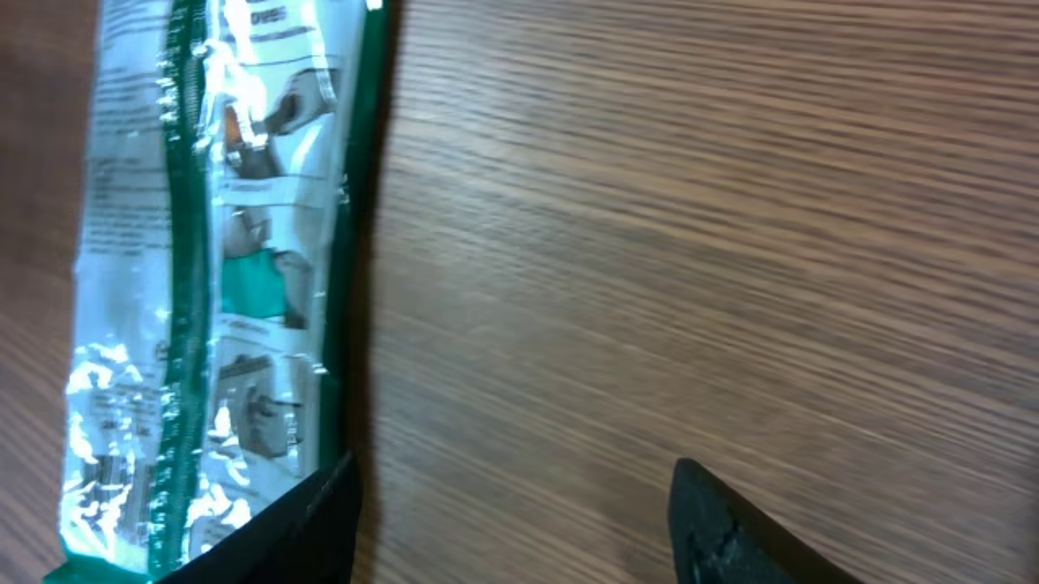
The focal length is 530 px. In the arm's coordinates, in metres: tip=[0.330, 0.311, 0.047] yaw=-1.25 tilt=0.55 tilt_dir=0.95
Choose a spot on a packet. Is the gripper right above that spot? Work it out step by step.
Packet: at (239, 80)
Going straight down, the gripper lands at: (584, 416)
Error right in the picture: about -0.116 m
Error up in the picture: about 0.107 m
Picture right, in the arm's axes = (cos(yaw), sin(yaw)) = (cos(-1.25), sin(-1.25)) = (0.315, -0.949)
Picture up, in the arm's axes = (-sin(yaw), cos(yaw)) = (0.949, 0.315)
Move = error right * picture right + error up * picture up = -0.116 * (0.315, -0.949) + 0.107 * (0.949, 0.315) = (0.065, 0.144) m
Target = tip + move = (0.330, 0.311) + (0.065, 0.144) = (0.395, 0.455) m
Length of the move = sqrt(0.065^2 + 0.144^2) = 0.158 m
Lined up (within 0.02 m)? 0.158 >= 0.02, so no
